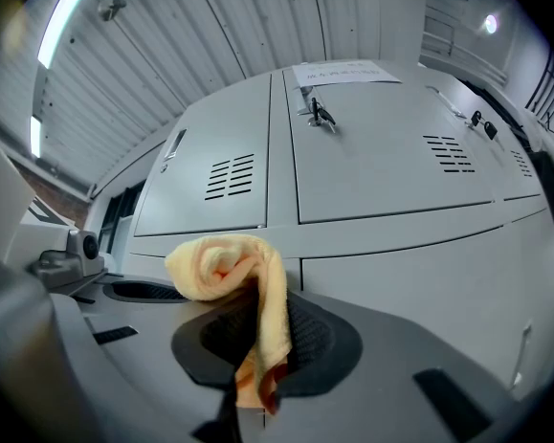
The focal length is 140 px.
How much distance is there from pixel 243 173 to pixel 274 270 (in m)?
0.122

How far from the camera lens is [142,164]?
1.501m

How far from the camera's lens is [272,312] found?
91mm

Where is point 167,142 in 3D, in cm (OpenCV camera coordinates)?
(-27.9, -20.4, 28.5)

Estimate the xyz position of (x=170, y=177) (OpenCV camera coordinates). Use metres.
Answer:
(-0.191, -0.079, 0.217)

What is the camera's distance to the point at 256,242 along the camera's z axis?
0.105 meters

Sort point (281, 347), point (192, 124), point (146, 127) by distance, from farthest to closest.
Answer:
point (146, 127) > point (192, 124) > point (281, 347)

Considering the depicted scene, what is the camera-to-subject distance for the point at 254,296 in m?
0.097

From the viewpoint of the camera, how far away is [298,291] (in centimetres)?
10.2

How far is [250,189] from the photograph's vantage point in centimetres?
15.7

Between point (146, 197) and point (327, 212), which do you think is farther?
point (146, 197)

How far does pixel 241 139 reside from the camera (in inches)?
7.71

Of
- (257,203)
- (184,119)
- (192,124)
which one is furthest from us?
(184,119)

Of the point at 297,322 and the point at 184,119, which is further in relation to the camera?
the point at 184,119

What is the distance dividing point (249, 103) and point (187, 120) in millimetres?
207

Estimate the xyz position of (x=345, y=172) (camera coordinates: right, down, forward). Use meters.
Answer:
(0.070, -0.049, 0.135)

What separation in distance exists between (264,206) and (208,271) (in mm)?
84

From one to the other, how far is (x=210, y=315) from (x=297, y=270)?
7.4cm

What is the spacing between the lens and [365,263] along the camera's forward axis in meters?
0.105

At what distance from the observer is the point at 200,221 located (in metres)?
0.161

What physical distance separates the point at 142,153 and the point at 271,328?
8.009ft

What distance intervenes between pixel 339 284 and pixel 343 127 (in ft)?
0.587

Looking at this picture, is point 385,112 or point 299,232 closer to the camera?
point 299,232
